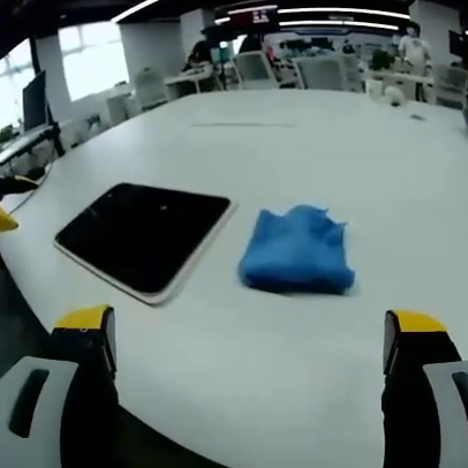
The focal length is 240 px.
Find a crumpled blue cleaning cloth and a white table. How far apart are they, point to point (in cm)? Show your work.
Crumpled blue cleaning cloth: pixel (296, 249), depth: about 19.3 cm
White table: pixel (410, 198), depth: about 26.3 cm
Difference across the image: about 18.4 cm
Depth difference = 26.3 - 19.3 = 7.0 cm
Distance = sqrt(difference across the image^2 + depth difference^2) = sqrt(18.4^2 + 7.0^2) = 19.7 cm
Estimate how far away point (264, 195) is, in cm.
31.0
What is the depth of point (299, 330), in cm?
15.6
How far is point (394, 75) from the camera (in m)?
2.068
